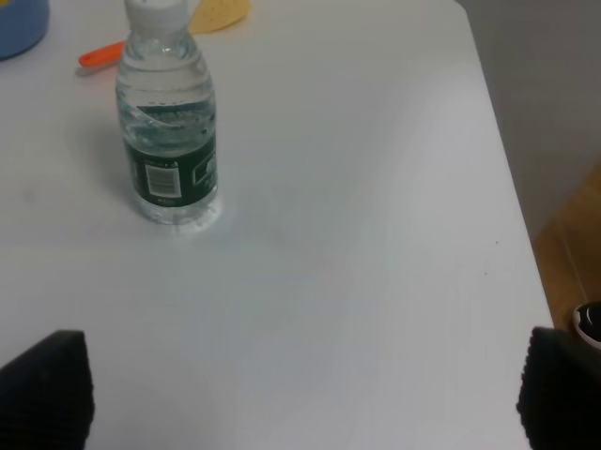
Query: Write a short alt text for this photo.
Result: Clear bottle on a white table
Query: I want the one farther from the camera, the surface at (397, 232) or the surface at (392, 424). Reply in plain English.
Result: The surface at (397, 232) is the more distant one.
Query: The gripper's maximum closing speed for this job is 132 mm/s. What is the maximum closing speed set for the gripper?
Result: The gripper's maximum closing speed is 132 mm/s.
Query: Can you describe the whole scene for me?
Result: A clear bottle with a white cap and a green label stands on a mostly empty white table. Behind it are an orange item, a flat yellow item and part of something blue. Dark gripper fingers show at the lower left and right, and a brown surface is visible past the table's right edge.
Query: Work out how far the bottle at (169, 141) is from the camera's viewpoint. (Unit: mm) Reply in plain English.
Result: It's about 348 mm away.
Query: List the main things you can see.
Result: Clear bottle with a green label, orange object, yellow object, blue object, white table, black gripper fingers
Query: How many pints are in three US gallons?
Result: 24 US pints
